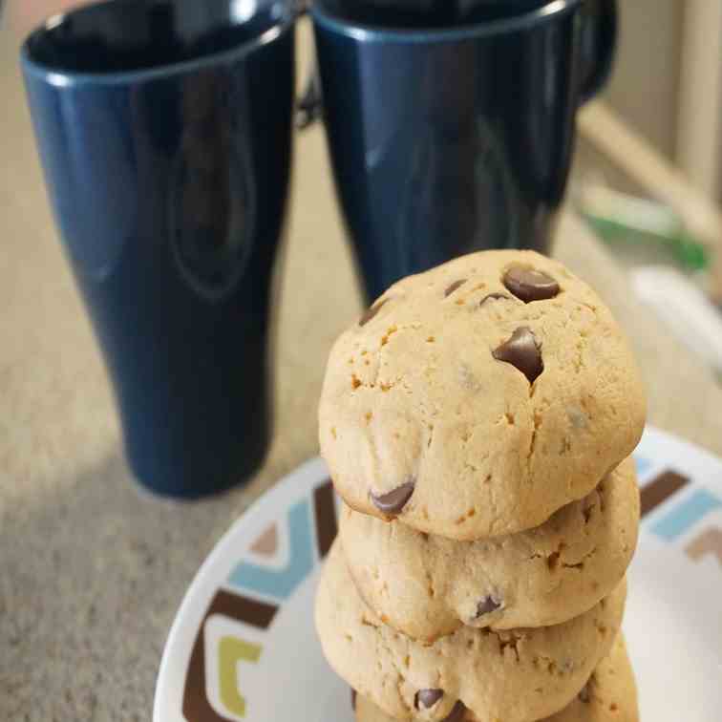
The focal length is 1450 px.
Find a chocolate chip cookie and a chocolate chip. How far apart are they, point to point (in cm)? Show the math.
Chocolate chip cookie: at (479, 397), depth ≈ 25.8 cm
Chocolate chip: at (521, 353), depth ≈ 26.2 cm
Gap across the image ≈ 1.1 cm
Depth gap = 26.2 - 25.8 = 0.4 cm
Total distance = √(gap across the image² + depth gap²) = √(1.1² + 0.4²) = 1.2 cm
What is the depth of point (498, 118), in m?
0.335
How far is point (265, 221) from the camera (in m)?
0.352
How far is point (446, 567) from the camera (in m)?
0.268
